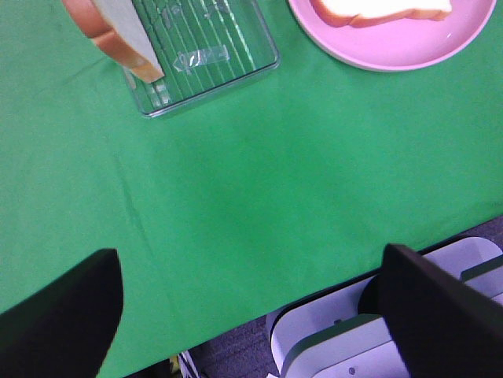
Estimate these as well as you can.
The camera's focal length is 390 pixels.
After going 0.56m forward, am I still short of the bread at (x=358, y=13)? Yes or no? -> no
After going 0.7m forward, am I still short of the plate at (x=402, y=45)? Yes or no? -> no
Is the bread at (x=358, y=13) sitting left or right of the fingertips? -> right
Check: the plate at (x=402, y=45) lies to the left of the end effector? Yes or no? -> no
